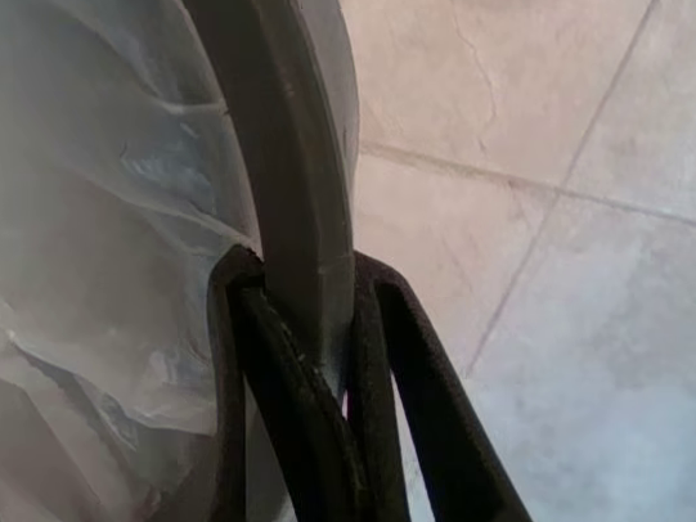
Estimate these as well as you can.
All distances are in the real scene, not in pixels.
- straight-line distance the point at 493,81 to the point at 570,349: 204 millimeters
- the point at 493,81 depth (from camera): 450 millimeters
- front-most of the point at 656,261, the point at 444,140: the point at 444,140
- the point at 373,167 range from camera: 452 millimeters
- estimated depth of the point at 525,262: 516 millimeters
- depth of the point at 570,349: 565 millimeters
